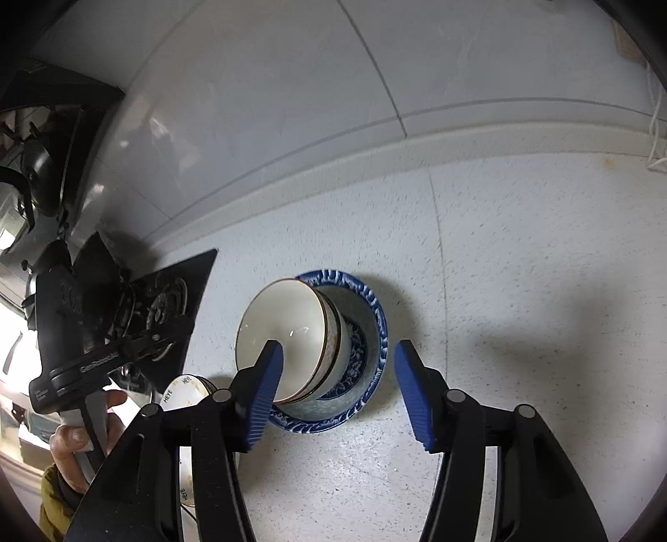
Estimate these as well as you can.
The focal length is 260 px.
Operator: How far is the blue bowl @ column 366, row 329 away from the spot at pixel column 554, row 245? Answer in cm. Digits only.
Robot: 25.7
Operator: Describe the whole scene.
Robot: A pale, speckled kitchen counter holds a stack of bowls, with whitish bowls tilted inside a blue-and-white patterned one. A black gas stove is on the left, near a hand holding a black device, and large grey tiles cover the wall behind. A black gripper with blue fingertips reaches in from the bottom edge.
Operator: Give the 3D distance separating the spot at pixel column 206, row 332 and the spot at pixel column 146, row 413. Answer in cm. Digits only.
Robot: 41.0
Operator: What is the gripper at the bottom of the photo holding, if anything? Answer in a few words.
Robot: Nothing, its jaws are open
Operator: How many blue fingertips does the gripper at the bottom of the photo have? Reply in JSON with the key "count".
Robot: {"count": 2}
Operator: Is the spot at pixel column 554, row 245 located more distant from the camera compared to the spot at pixel column 247, row 428?
Robot: yes
